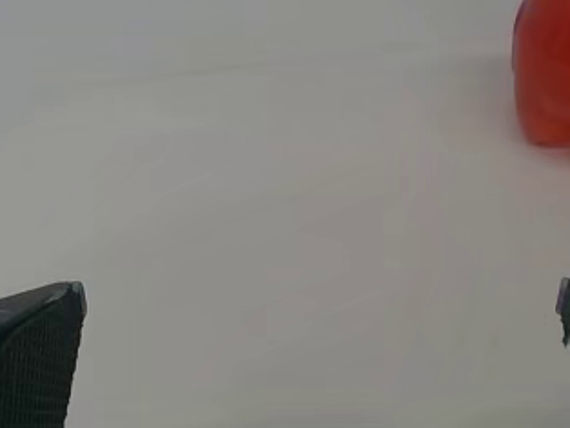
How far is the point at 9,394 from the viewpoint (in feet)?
0.24

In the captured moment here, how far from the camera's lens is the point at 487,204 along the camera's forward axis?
0.661ft

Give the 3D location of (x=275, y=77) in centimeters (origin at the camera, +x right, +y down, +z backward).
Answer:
(-0.4, -5.2, -27.5)

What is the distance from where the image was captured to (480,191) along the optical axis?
207 millimetres

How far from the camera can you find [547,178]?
20.9cm

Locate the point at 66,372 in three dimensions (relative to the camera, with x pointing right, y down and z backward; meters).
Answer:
(-0.029, 0.021, -0.092)

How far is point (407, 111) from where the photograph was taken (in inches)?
9.60

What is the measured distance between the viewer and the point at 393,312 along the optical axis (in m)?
0.17

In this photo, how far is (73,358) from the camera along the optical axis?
9.6 cm

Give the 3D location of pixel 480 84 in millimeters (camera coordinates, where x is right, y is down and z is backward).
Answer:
(68, -45, -253)

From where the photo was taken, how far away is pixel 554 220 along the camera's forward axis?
7.63 inches

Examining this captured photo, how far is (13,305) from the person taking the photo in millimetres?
86
